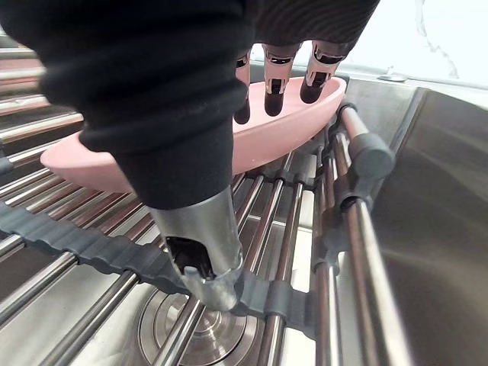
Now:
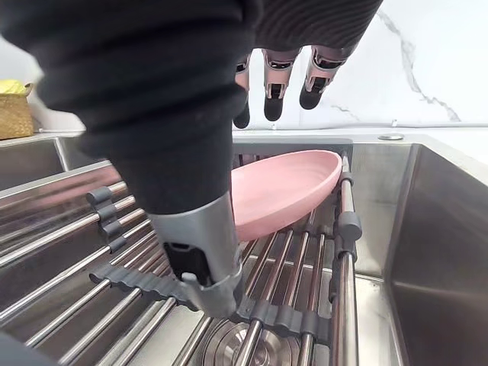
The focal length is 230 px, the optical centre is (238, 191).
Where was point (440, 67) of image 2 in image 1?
[451, 11]
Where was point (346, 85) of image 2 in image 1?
hidden
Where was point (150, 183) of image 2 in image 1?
on the gripper
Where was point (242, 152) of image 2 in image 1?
hidden
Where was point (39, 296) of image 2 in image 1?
out of view
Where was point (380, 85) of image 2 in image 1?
[385, 19]
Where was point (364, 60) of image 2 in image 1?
out of view
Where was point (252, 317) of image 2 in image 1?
hidden
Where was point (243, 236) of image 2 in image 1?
hidden
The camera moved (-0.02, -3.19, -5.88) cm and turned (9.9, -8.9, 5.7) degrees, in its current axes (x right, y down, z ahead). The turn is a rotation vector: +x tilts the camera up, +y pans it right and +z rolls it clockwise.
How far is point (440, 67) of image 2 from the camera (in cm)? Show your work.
In image 1: (451, 11)
Lens distortion: too large to triangulate
Depth ≈ 35.9 cm
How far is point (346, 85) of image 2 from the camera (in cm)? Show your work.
In image 1: hidden, so can't triangulate
Depth ≈ 41.1 cm
